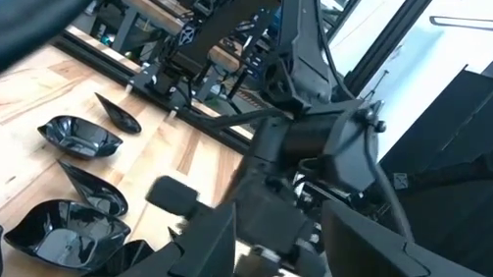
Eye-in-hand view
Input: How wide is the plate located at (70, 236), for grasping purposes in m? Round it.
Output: about 0.09 metres
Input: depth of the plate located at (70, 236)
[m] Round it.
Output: about 0.30 metres
